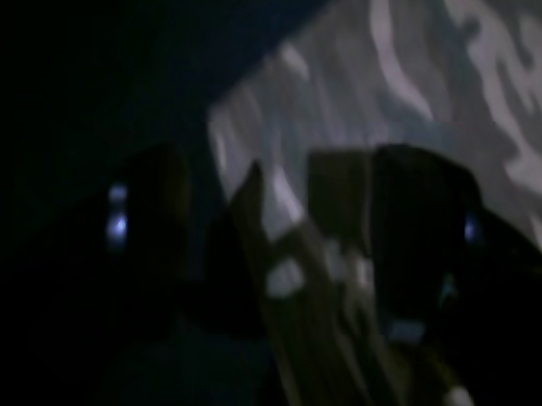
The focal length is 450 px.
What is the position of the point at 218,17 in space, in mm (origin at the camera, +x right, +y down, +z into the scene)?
(-28, -99, 245)

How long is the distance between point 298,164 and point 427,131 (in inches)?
2.37

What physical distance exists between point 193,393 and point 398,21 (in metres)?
0.207

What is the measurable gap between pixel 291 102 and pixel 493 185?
9.9cm

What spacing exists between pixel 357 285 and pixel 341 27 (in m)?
0.120

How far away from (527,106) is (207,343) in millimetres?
183

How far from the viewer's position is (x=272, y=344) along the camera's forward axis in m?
0.217

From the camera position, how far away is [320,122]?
213 mm

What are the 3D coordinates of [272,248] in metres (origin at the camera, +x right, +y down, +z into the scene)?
(0.001, 0.022, 0.220)

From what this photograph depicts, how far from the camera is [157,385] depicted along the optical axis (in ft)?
0.809

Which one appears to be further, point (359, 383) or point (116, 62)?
point (116, 62)

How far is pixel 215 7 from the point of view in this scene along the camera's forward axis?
0.247 meters

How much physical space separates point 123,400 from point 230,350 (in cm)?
7.8

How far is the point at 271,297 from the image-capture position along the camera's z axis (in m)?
0.219

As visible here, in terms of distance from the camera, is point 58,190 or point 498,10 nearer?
point 498,10

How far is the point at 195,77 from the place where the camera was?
24.9 centimetres

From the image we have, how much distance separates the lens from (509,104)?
0.176 metres

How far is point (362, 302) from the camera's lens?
19.8 cm

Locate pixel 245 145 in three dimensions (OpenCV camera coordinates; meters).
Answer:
(-0.013, -0.029, 0.231)

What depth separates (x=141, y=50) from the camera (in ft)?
0.880

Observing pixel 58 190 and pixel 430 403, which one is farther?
pixel 58 190
